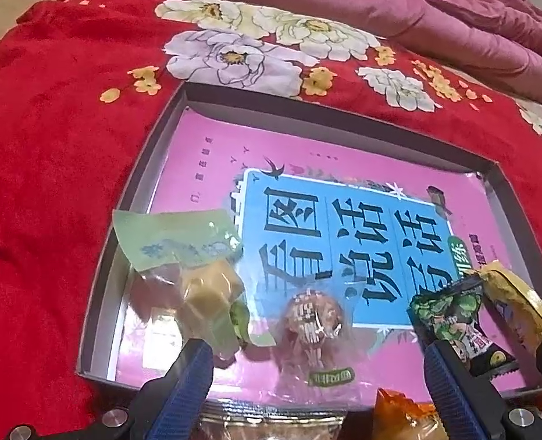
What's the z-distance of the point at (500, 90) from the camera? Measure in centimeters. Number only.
64.8

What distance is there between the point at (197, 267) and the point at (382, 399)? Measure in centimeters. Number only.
10.1

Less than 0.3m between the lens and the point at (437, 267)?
Yes.

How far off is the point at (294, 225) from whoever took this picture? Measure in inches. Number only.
9.2

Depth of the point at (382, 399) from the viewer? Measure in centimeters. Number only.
12.7

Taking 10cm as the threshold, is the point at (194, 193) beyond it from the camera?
Yes.

